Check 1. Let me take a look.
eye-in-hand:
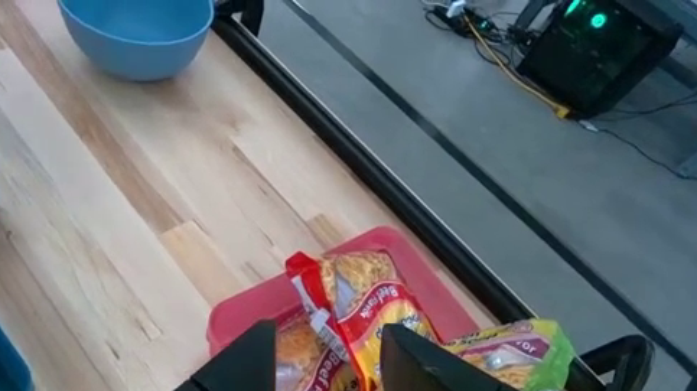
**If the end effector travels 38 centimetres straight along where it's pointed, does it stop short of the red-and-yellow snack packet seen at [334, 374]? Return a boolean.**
false

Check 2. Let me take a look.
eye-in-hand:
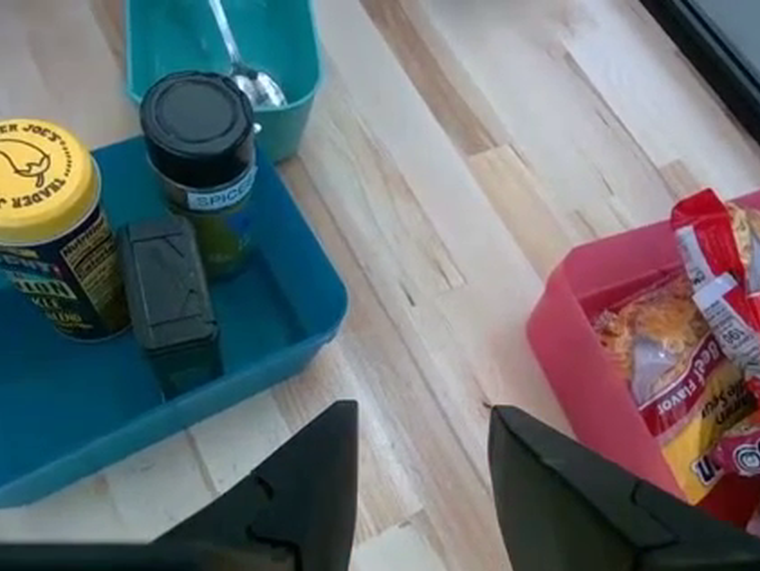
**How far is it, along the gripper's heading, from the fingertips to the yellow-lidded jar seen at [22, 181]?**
11.1 centimetres forward.

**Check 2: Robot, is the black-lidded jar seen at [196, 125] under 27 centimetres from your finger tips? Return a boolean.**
true

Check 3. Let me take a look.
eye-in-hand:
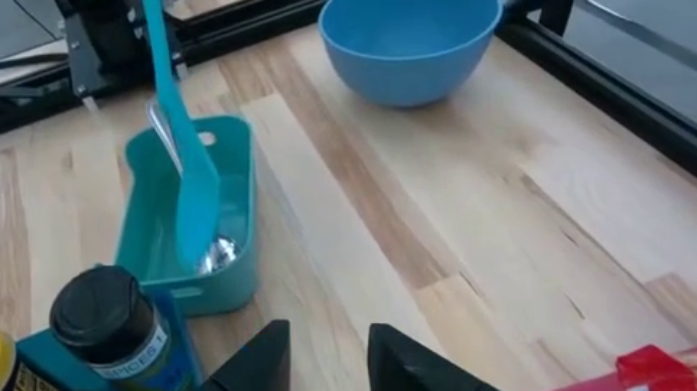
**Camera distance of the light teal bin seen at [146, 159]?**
I'd say 37.8 centimetres.

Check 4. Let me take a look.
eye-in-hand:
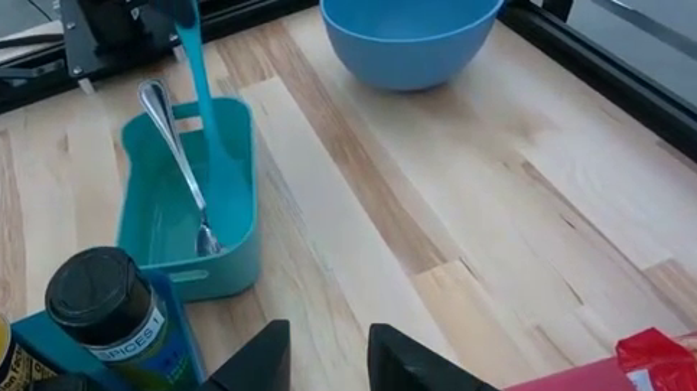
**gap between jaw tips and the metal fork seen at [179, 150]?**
The metal fork seen at [179, 150] is 29.0 centimetres away.

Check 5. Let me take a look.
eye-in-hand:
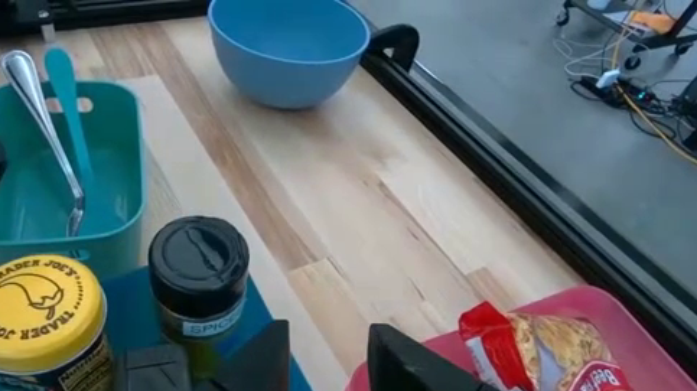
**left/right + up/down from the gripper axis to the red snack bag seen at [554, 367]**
Jog 11.5 centimetres right and 6.8 centimetres down.

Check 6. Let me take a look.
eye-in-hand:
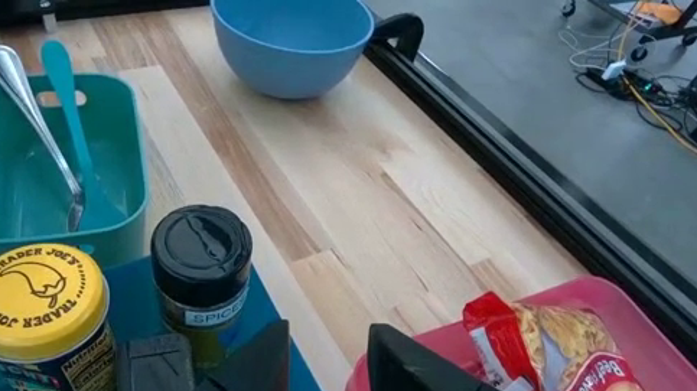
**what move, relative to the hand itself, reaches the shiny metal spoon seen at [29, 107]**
The move is 18.9 centimetres left, 4.2 centimetres up and 24.3 centimetres forward.

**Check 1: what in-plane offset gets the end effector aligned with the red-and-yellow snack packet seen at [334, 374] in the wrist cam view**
You'd go 2.2 centimetres right and 13.3 centimetres down.

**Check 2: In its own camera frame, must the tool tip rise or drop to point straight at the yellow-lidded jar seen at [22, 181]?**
Looks like up.

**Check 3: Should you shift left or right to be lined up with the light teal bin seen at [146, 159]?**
Left, judging by the image.

